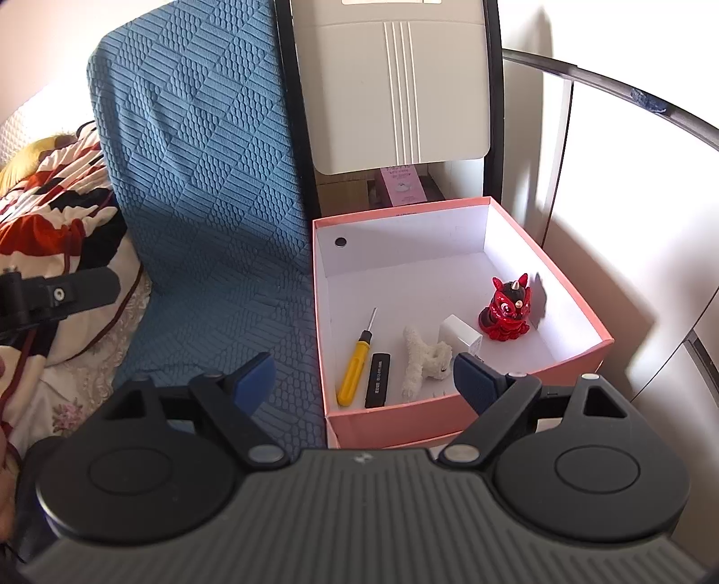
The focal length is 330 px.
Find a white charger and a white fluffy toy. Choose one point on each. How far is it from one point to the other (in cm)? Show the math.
White charger: at (460, 337), depth ≈ 39.1 cm
White fluffy toy: at (425, 359), depth ≈ 38.8 cm
Difference across the image ≈ 5.1 cm
Depth difference = 39.1 - 38.8 = 0.3 cm
Total distance = √(difference across the image² + depth difference²) = √(5.1² + 0.3²) = 5.1 cm
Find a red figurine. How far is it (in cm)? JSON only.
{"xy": [505, 311], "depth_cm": 40.5}
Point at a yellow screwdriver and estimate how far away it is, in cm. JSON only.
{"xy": [353, 370], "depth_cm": 41.1}
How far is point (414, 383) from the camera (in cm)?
37.0
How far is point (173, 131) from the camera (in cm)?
43.4
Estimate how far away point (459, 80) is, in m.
0.440
